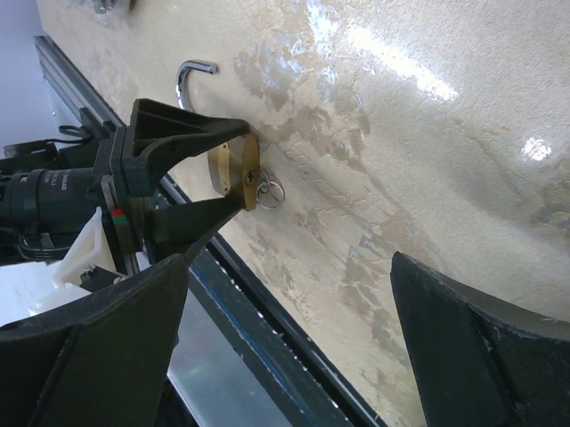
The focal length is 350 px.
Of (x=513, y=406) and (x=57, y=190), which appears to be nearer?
(x=513, y=406)

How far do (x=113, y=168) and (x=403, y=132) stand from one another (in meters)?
0.15

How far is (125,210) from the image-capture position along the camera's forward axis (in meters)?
0.20

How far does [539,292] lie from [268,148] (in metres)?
0.19

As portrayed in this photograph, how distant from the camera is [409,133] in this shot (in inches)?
7.20

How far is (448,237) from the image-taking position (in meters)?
0.19

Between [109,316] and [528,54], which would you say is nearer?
[109,316]

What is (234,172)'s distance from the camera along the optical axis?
0.936ft

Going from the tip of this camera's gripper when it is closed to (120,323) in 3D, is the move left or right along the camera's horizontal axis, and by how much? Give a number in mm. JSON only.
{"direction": "left", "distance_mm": 43}

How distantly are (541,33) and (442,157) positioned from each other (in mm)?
62

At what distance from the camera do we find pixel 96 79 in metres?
0.49

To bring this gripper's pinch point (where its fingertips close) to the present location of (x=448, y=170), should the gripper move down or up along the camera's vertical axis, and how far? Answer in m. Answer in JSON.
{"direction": "up", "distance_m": 0.042}

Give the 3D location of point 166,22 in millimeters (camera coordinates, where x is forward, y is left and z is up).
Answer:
(308, 112, 175)

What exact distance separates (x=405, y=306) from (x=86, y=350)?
0.335 feet

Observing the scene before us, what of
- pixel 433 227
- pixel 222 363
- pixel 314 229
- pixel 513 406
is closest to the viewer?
pixel 513 406

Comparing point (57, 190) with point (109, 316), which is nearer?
point (109, 316)

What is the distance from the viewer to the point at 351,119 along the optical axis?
205 mm

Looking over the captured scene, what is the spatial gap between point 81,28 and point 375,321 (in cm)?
51.5

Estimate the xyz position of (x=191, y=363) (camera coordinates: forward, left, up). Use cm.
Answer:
(64.0, 18.5, -26.6)

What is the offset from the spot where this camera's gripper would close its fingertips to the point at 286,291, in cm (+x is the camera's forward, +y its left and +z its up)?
(17.9, 0.4, -5.0)

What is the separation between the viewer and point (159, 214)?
29.4cm

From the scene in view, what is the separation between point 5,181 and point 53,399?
200 millimetres

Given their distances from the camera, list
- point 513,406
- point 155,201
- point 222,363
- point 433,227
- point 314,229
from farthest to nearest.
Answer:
1. point 222,363
2. point 155,201
3. point 314,229
4. point 433,227
5. point 513,406

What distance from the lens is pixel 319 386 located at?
343 mm

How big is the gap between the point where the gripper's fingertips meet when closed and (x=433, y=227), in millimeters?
91

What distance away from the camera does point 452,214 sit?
0.18 m

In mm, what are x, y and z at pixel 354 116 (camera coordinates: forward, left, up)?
(204, -36, 59)
